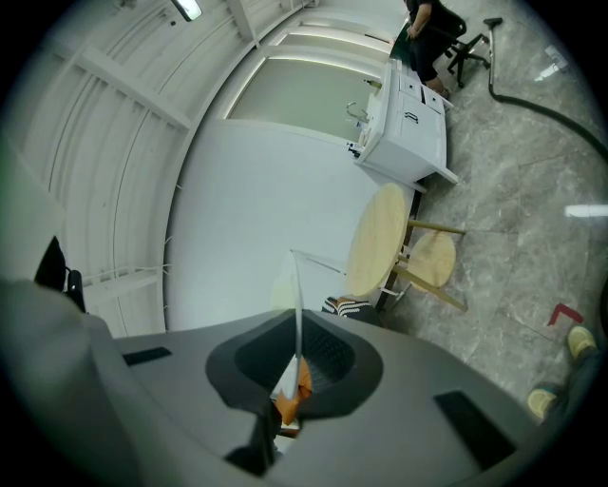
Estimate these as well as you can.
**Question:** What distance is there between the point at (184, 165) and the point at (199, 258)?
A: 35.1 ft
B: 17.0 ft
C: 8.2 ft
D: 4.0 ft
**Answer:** D: 4.0 ft

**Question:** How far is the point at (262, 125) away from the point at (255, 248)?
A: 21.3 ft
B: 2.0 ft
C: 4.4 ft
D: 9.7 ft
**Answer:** C: 4.4 ft

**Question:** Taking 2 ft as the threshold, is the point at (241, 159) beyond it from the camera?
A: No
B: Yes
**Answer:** B: Yes

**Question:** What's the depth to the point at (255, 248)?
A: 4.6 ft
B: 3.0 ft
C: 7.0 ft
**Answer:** A: 4.6 ft

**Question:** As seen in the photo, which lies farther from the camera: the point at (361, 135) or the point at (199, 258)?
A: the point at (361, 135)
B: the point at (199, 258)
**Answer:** B: the point at (199, 258)

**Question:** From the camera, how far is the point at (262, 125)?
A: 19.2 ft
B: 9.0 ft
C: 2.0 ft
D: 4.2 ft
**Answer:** D: 4.2 ft

